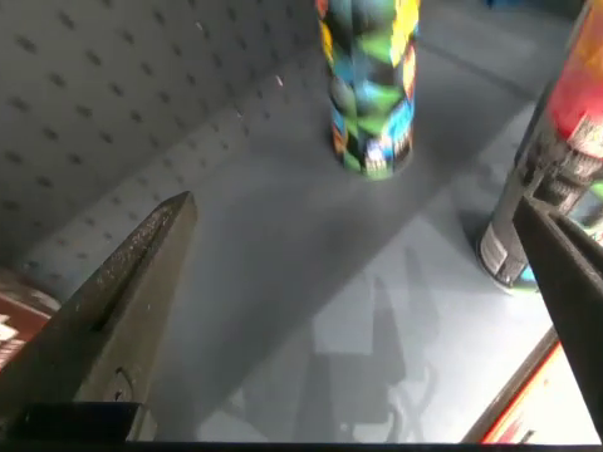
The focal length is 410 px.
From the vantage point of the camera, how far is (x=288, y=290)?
30.5cm

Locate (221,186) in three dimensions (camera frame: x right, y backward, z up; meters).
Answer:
(-0.068, -0.363, 0.034)

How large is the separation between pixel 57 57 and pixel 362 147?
0.202 metres

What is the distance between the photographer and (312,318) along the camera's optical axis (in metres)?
0.292

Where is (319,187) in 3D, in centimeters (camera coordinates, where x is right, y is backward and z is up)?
(1.6, -34.8, 3.2)

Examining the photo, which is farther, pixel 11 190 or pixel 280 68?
pixel 280 68

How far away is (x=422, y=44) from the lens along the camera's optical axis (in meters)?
0.421

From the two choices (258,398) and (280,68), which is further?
(280,68)

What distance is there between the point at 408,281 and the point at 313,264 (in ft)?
0.234

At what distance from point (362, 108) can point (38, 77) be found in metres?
0.194

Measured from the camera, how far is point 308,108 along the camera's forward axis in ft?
1.292

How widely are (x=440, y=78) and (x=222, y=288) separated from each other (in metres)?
0.280

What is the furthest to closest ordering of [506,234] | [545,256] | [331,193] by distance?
[331,193] > [506,234] > [545,256]

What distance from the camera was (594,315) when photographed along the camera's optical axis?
3.36 inches

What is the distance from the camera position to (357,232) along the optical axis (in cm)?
32.2

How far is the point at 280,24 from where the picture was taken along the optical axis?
0.337 metres

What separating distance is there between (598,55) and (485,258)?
0.168 m

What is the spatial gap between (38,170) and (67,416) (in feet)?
0.829

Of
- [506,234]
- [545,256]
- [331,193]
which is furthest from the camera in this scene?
[331,193]

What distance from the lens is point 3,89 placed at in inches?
9.21

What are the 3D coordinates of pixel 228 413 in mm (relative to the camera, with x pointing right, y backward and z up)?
(-47, -268, -121)

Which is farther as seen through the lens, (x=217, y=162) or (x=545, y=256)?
(x=217, y=162)

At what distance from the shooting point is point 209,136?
351mm
